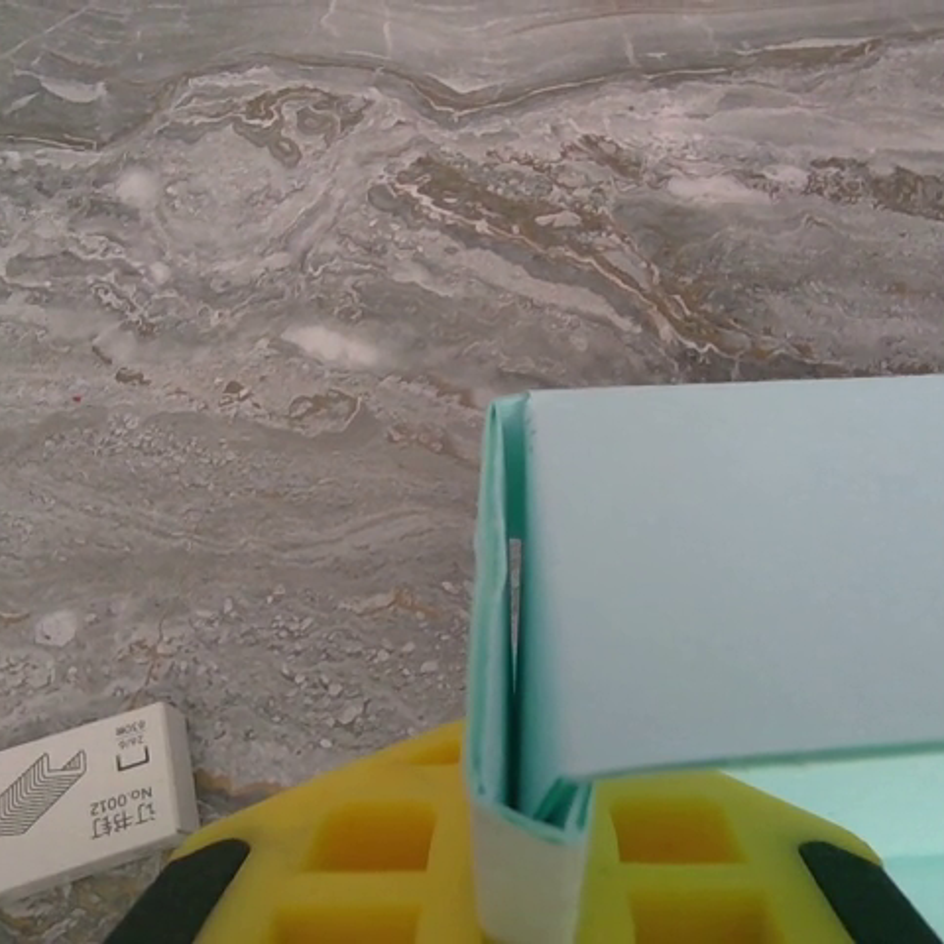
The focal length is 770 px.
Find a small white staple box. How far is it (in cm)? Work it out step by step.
Location: (48, 811)
Edges: (23, 745), (66, 882)
Span in the image = sqrt((66 - 23)^2 + (882 - 745)^2) = 144 px
Real span ≈ 3.2 cm
Depth = focal length * real span / span in the image = 770 * 3.2 / 144 = 17.1 cm
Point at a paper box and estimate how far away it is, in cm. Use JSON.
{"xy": [819, 571], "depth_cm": 5.6}
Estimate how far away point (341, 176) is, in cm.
29.4
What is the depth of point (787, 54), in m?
0.341
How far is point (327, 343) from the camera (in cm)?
25.3
